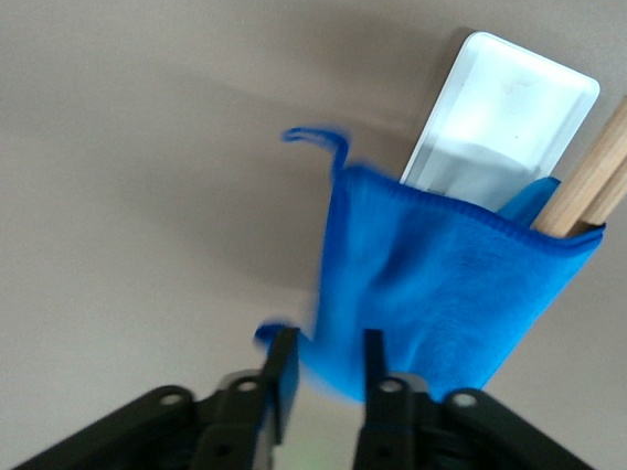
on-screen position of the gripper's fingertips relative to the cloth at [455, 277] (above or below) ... below
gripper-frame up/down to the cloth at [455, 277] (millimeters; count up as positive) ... 25
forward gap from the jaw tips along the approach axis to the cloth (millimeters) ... 50
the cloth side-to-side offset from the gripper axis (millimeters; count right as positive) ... 59
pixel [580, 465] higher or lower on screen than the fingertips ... lower
